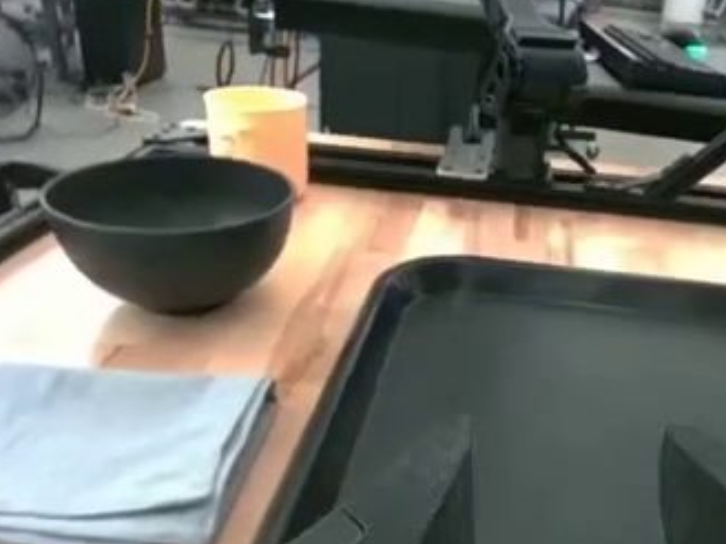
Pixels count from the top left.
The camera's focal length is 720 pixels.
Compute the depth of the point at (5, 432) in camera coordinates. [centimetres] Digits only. 43.8
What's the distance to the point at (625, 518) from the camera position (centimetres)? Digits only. 37.0
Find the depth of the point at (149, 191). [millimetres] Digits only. 675
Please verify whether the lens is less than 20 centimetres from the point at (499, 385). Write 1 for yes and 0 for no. 0
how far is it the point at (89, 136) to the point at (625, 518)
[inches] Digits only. 134.1
